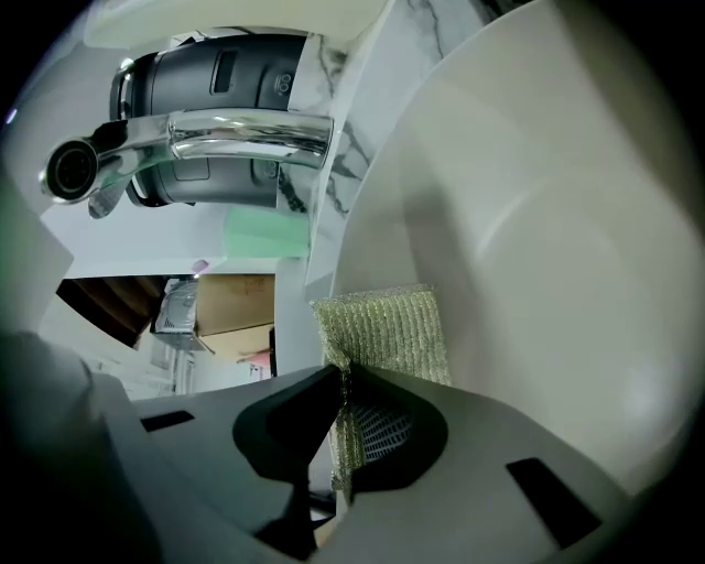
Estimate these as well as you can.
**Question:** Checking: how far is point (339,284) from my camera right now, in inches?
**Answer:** 4.8

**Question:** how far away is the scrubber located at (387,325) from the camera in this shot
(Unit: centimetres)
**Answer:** 11.6

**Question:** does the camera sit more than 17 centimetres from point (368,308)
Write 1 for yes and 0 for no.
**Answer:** 0

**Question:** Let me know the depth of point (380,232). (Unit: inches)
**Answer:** 4.8

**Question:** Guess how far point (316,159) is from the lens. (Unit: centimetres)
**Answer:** 12.4

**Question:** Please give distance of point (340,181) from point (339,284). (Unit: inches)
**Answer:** 3.2

